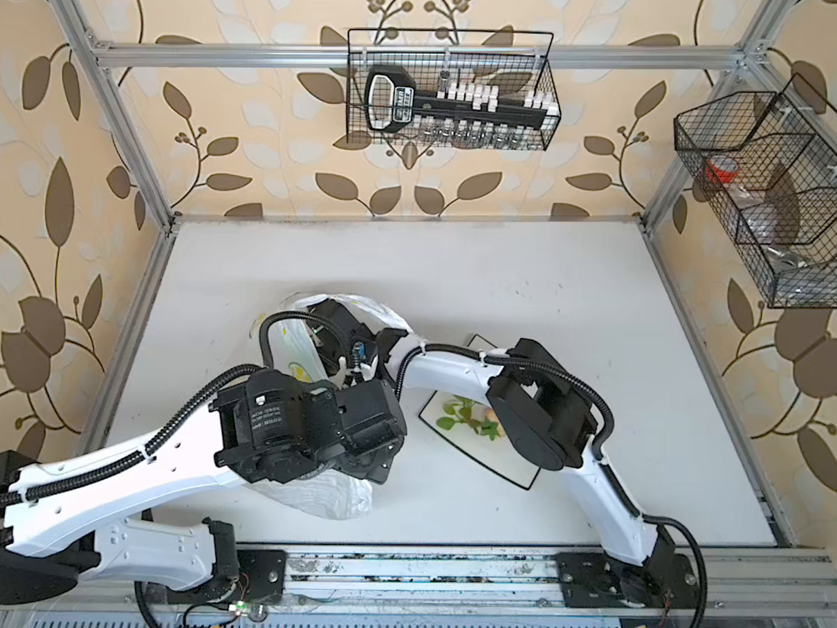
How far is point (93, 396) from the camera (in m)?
0.99
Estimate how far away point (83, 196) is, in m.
0.93
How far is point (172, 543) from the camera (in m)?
0.58
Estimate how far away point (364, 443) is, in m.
0.47
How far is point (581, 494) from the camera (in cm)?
61.0
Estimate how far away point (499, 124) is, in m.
0.88
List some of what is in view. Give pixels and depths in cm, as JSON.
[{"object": "black handled tool in basket", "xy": [393, 102], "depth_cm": 85.9}]
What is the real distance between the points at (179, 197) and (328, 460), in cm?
95.0
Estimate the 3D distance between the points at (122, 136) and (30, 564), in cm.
86.7
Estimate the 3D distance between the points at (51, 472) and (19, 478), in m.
0.03
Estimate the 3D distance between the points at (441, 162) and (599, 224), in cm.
41.3
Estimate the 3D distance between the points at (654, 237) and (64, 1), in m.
1.33
